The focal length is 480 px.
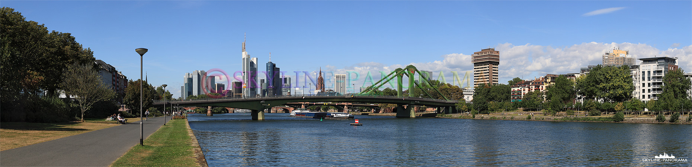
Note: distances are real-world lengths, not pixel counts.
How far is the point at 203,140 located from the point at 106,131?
8.27 m

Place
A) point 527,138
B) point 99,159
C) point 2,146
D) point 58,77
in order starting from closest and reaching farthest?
1. point 99,159
2. point 2,146
3. point 527,138
4. point 58,77

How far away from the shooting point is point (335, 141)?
46.8 m

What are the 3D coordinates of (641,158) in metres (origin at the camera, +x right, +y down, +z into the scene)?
(20.43, 5.20, 33.34)

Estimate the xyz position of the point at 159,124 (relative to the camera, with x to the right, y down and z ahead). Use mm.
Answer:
(-24962, 5461, 64750)

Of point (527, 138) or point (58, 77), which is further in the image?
point (58, 77)

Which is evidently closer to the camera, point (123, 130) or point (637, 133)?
point (123, 130)

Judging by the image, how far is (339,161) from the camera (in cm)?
2950

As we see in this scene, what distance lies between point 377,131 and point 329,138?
18.9 m

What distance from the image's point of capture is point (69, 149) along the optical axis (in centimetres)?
2472

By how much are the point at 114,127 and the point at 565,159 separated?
137 ft

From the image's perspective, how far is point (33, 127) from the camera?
41.8m

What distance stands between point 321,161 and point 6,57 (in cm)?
2983

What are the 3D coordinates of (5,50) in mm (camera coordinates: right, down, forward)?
(-28634, -2796, 40562)

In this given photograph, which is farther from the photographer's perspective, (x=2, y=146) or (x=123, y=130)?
(x=123, y=130)

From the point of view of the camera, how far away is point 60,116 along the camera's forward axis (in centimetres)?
5912

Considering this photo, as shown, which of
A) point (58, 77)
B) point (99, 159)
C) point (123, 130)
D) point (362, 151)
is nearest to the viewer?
point (99, 159)

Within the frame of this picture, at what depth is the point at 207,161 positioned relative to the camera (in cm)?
2764

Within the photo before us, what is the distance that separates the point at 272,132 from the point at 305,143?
20271 millimetres

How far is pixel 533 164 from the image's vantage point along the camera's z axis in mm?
29500

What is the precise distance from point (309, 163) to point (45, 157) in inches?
520

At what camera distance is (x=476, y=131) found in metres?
70.2

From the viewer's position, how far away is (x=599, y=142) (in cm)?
4688
